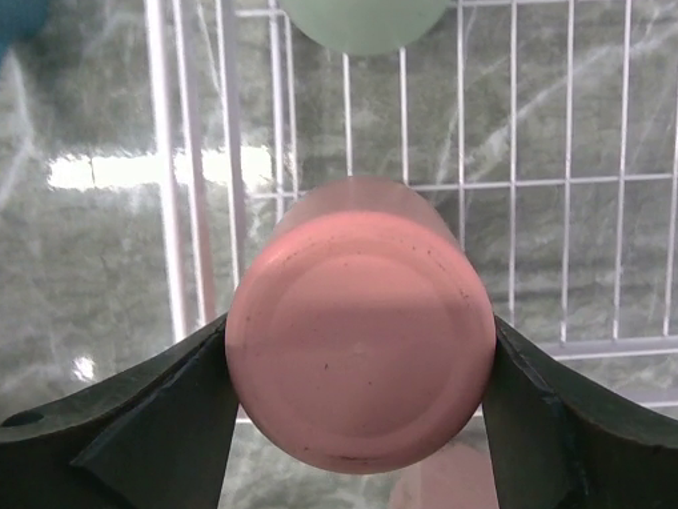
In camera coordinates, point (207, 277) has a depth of 20.3 centimeters.
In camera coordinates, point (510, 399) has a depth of 10.4 centimeters.
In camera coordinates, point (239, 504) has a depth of 33.1 centimeters.
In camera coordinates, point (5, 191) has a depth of 31.3 centimeters.
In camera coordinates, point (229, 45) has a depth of 29.1 centimeters.
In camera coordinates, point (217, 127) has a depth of 30.0 centimeters.
